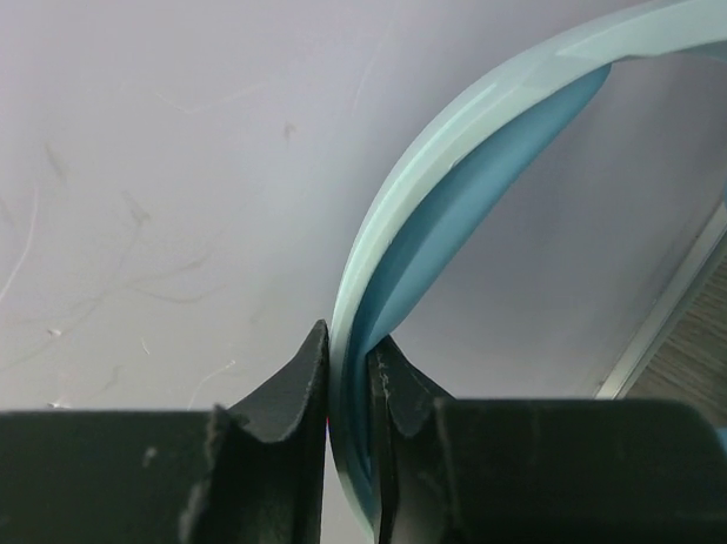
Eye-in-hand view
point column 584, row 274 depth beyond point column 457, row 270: 35mm
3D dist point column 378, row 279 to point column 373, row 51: 73mm
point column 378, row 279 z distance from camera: 117mm
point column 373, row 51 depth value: 140mm
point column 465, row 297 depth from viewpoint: 205mm
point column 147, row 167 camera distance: 128mm
